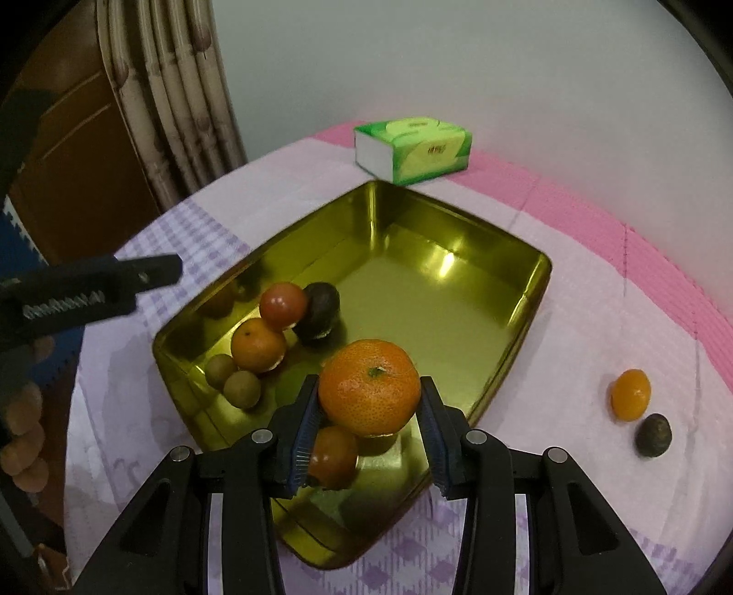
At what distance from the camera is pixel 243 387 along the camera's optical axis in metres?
0.156

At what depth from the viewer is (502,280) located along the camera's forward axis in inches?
8.67

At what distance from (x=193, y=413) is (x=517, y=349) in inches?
7.33

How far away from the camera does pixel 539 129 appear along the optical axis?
0.997 feet

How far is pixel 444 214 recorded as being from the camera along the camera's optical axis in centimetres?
22.1

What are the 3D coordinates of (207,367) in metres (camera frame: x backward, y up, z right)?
(-0.164, -0.038, -0.107)

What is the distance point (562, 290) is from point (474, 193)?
0.170 meters

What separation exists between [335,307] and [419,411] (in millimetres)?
98

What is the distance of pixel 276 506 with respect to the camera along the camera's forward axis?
128 mm

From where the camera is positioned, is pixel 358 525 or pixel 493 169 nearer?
pixel 358 525

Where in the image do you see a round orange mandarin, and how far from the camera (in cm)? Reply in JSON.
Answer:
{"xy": [369, 387], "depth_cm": 9.7}

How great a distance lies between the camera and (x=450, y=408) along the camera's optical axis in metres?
0.092

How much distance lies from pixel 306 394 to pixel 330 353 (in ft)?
0.295

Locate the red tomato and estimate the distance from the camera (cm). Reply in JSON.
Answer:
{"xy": [333, 456], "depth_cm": 12.5}

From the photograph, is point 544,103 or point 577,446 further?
point 544,103

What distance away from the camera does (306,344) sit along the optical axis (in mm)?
196

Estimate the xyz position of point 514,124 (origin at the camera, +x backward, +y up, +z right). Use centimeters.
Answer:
(-32.9, 29.3, 23.0)

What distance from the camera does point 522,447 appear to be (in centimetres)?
14.3

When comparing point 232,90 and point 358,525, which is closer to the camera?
point 358,525

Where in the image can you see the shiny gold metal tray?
(518, 330)
